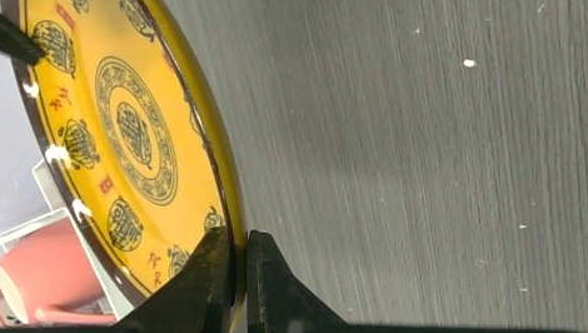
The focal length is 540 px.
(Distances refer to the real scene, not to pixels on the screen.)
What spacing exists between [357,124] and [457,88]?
6.5cm

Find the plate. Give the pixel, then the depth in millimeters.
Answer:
(133,119), 181 millimeters

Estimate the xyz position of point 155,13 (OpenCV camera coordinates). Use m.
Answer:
(-0.032, -0.036, 0.124)

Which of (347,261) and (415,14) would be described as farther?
(347,261)

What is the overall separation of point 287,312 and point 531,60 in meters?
0.19

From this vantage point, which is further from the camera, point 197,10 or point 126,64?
point 197,10

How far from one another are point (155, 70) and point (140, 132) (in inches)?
1.33

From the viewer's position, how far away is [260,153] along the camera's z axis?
0.38 metres

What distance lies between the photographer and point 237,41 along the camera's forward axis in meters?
0.35

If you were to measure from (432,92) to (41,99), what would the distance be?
0.18m

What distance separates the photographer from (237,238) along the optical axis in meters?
0.13

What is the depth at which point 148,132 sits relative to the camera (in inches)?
6.90

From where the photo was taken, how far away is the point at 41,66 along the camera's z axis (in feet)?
0.69

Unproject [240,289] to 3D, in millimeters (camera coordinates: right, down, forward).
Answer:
(-9, 21, 94)

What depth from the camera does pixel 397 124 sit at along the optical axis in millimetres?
291

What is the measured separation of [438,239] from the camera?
30.0cm

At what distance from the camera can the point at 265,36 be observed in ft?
1.09
